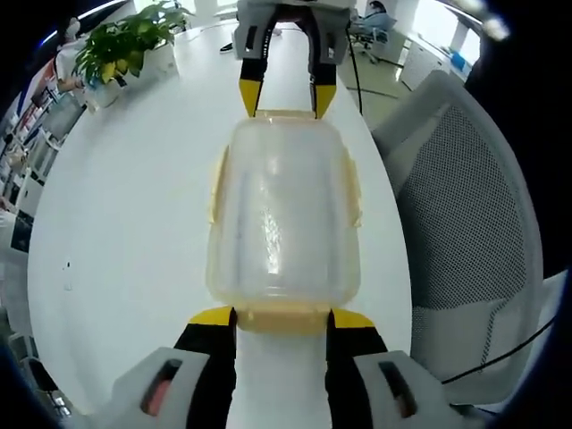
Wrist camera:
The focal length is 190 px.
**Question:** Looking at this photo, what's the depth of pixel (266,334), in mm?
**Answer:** 172 millimetres

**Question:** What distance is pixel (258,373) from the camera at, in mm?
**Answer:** 156 millimetres

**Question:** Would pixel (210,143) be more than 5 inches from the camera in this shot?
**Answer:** yes

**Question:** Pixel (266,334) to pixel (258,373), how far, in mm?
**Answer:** 51 millimetres

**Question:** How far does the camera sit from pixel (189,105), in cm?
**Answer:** 31 centimetres

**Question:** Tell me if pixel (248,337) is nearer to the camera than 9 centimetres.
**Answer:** no

